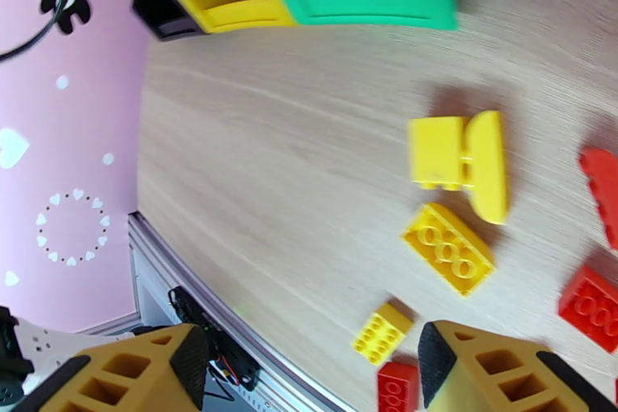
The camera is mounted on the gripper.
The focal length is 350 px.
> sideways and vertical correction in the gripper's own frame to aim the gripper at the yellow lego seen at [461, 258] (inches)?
Shift 3.7 inches right and 2.1 inches down.
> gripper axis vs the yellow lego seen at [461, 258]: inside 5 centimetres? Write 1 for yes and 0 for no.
0
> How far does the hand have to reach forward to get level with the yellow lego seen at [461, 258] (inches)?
Close to 3.6 inches.
